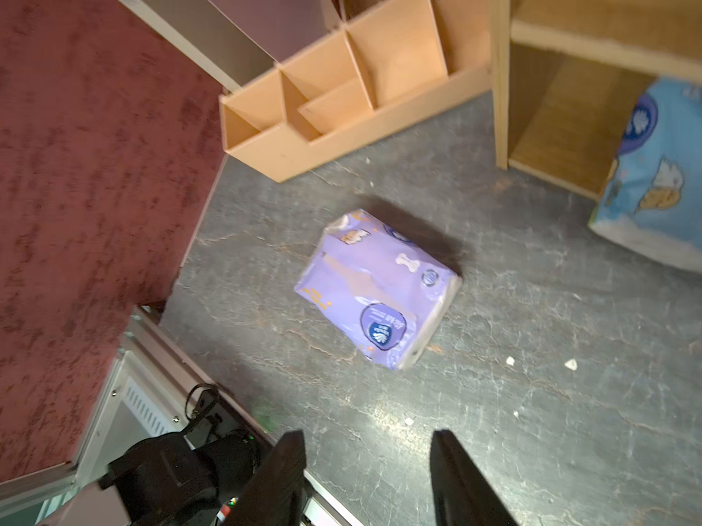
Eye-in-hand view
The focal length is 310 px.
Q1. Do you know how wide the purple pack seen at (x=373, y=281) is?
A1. Maybe 14.1 centimetres.

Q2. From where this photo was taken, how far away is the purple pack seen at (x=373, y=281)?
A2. I'd say 28.7 centimetres.

